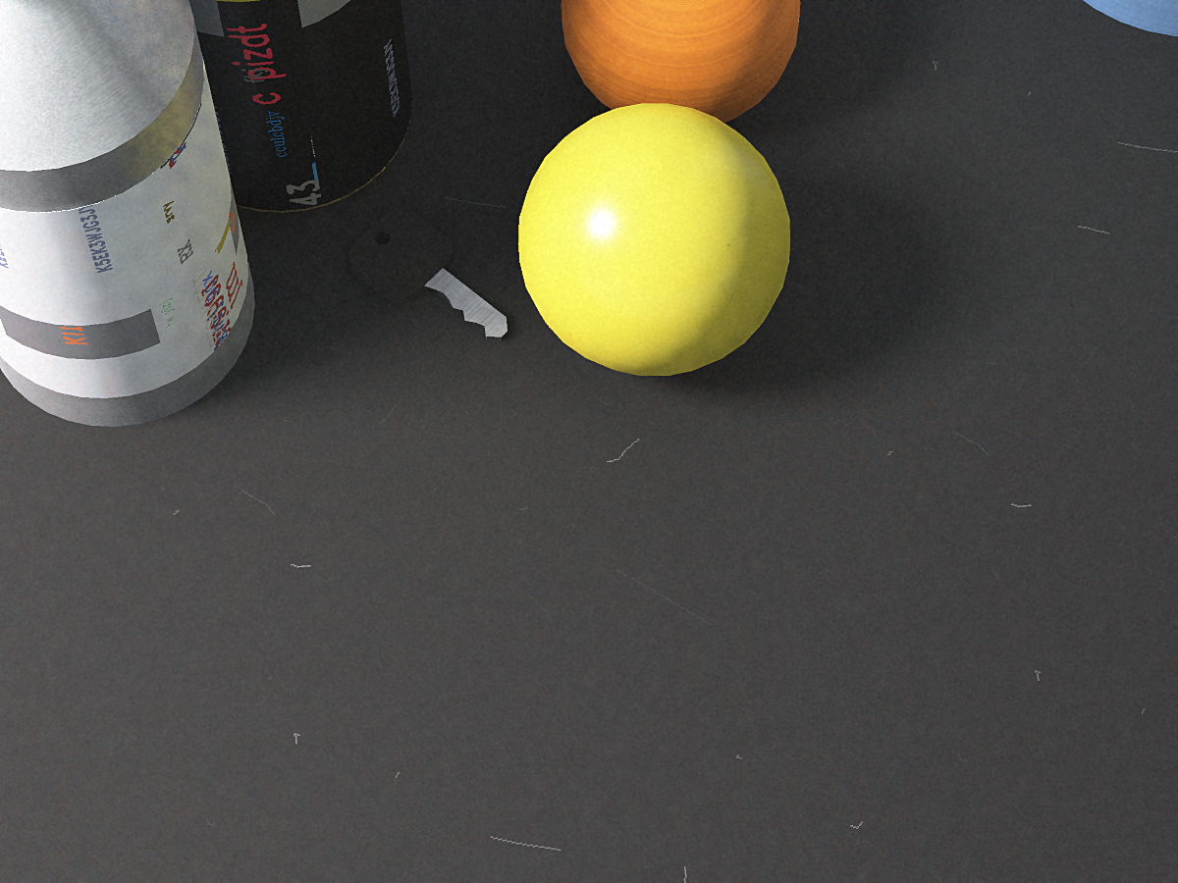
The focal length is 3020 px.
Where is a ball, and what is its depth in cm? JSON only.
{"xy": [654, 239], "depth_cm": 70.8}
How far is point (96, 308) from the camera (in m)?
0.71
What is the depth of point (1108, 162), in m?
0.79
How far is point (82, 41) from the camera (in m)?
0.64
